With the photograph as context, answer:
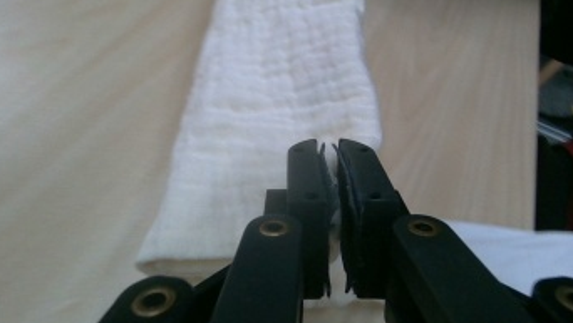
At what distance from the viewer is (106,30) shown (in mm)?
195

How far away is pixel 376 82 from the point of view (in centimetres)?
20.9

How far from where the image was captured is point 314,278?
0.255 feet

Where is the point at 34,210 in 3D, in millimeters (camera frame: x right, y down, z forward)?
(-94, 18, 137)

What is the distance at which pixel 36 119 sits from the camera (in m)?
0.158

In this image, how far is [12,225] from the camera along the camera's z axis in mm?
133

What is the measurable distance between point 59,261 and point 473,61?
10.01 inches

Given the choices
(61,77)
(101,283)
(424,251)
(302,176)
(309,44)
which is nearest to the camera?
(424,251)

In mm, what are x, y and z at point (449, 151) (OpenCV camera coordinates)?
(86, -5, 189)

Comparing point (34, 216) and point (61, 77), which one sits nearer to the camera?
point (34, 216)

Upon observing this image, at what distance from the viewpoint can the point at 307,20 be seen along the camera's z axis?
221mm

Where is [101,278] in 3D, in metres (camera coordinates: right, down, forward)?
(-0.064, 0.041, 0.129)

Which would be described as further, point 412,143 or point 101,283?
point 412,143

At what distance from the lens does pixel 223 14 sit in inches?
8.64

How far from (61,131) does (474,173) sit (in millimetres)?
196

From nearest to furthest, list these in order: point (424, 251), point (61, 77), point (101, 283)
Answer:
point (424, 251), point (101, 283), point (61, 77)

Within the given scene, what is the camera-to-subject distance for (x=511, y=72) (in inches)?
9.42

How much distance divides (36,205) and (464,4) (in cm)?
31.1

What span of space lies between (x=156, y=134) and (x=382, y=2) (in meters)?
0.192

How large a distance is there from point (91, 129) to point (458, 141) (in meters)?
0.182

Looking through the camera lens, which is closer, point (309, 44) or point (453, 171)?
point (453, 171)

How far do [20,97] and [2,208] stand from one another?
0.181 ft

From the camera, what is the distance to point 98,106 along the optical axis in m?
0.167
